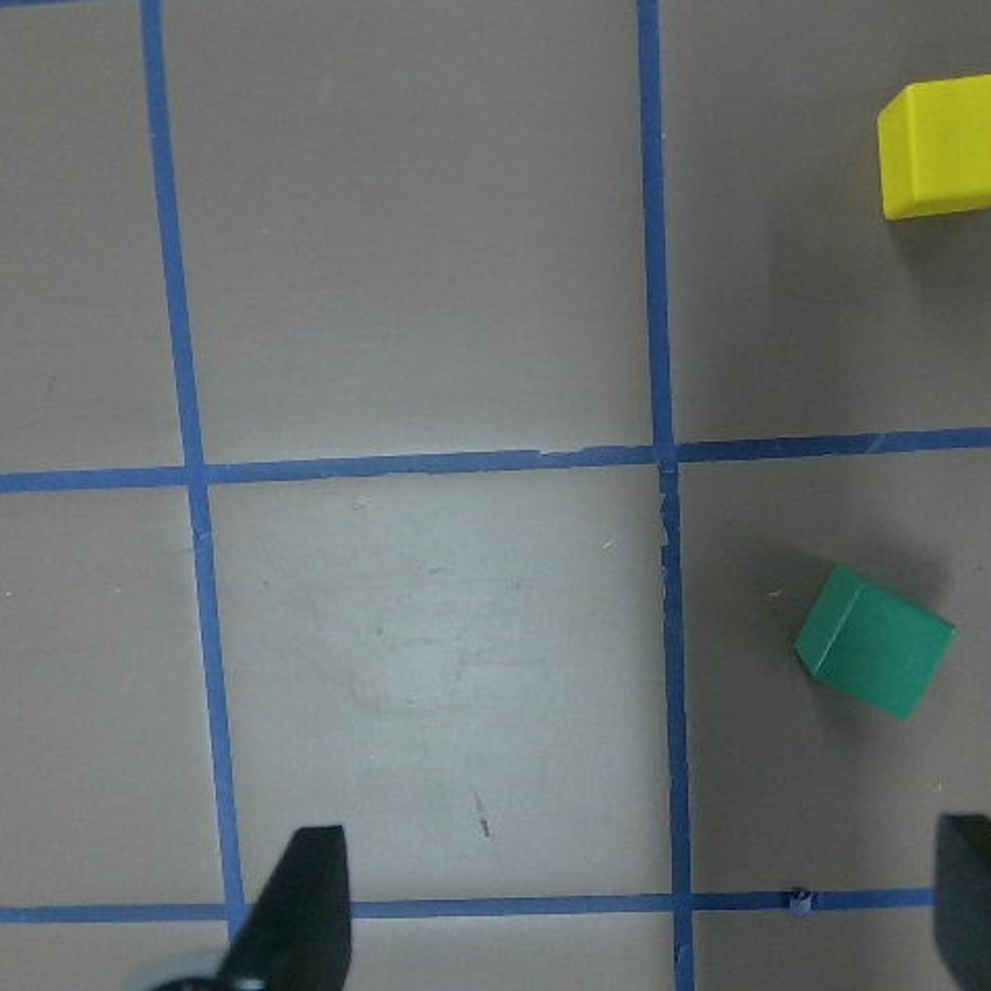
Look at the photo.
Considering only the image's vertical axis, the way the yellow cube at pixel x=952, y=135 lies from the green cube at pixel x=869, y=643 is up.
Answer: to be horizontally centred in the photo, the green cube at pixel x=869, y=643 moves left.
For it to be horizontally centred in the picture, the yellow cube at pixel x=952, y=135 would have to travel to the left.
